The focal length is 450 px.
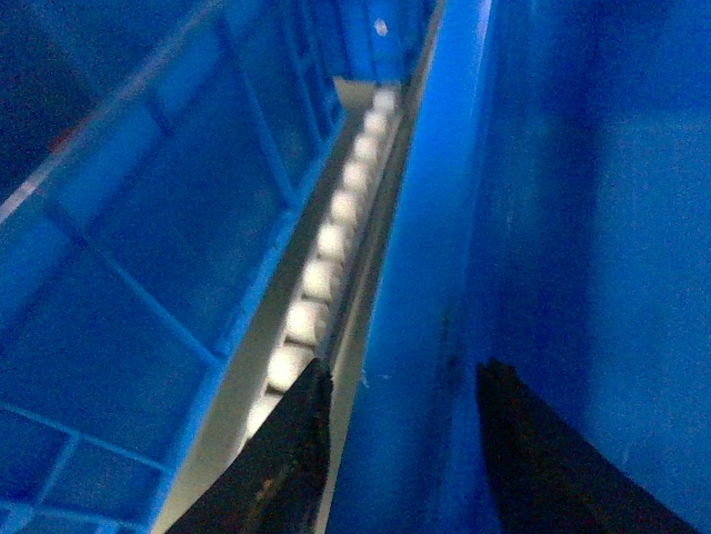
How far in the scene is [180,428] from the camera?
0.873 ft

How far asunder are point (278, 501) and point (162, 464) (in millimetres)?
227

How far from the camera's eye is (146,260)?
0.676ft

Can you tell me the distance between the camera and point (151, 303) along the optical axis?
0.714ft

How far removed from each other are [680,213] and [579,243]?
0.07 metres

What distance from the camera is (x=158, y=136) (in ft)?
0.65

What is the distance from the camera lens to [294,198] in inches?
14.38

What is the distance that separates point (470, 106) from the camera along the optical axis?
116mm

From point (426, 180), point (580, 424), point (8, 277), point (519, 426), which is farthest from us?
point (580, 424)

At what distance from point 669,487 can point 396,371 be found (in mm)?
183

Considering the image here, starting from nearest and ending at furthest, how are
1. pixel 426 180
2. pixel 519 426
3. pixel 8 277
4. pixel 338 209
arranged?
1. pixel 519 426
2. pixel 426 180
3. pixel 8 277
4. pixel 338 209

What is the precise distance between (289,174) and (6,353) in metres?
0.24

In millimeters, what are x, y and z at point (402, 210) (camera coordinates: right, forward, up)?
(8, 105, 15)

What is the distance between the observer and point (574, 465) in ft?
0.23

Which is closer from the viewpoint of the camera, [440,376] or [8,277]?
[440,376]

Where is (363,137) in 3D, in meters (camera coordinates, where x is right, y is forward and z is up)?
(-0.003, 0.419, 0.130)

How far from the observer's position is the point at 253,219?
316mm

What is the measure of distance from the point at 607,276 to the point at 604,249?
17 millimetres

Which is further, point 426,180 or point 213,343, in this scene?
point 213,343

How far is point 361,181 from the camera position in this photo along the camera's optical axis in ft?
1.26

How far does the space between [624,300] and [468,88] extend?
0.18 metres

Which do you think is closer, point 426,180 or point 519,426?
point 519,426

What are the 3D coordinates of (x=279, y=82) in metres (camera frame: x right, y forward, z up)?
(-0.060, 0.305, 0.132)
